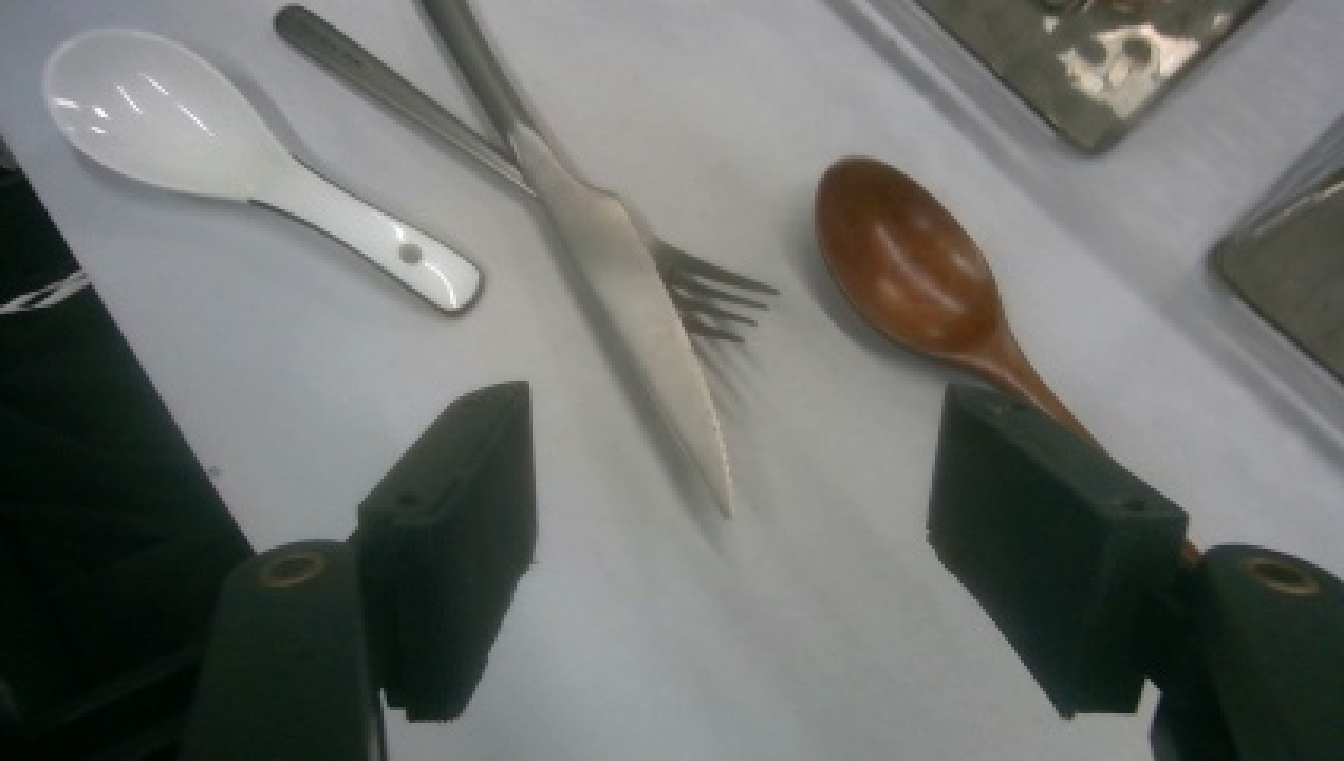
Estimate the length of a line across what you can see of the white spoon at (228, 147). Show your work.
True span ≈ 13.3 cm
Endpoints: (53, 60), (481, 274)
Apparent span = sqrt((481 - 53)^2 + (274 - 60)^2) = 479 px
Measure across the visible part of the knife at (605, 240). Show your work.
True span ≈ 2.0 cm
Endpoints: (576, 257), (636, 222)
Apparent span = sqrt((636 - 576)^2 + (257 - 222)^2) = 69 px
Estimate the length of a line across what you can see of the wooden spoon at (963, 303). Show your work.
True span ≈ 2.9 cm
Endpoints: (917, 350), (991, 276)
Apparent span = sqrt((991 - 917)^2 + (350 - 276)^2) = 105 px
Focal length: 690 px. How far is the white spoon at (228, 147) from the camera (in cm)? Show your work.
Depth = focal length * true span / apparent span = 690 * 13.3 / 479 = 19.2 cm
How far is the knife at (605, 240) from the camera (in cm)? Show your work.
Depth = focal length * true span / apparent span = 690 * 2.0 / 69 = 20.0 cm
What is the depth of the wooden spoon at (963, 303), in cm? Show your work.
Depth = focal length * true span / apparent span = 690 * 2.9 / 105 = 19.1 cm
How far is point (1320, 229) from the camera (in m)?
0.210
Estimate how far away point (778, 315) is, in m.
0.202
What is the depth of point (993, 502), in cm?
8.6
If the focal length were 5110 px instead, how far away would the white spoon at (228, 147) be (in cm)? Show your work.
Depth = focal length * true span / apparent span = 5110 * 13.3 / 479 = 141.9 cm
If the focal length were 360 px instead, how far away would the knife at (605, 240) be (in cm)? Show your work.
Depth = focal length * true span / apparent span = 360 * 2.0 / 69 = 10.4 cm
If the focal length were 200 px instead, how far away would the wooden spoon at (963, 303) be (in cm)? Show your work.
Depth = focal length * true span / apparent span = 200 * 2.9 / 105 = 5.5 cm
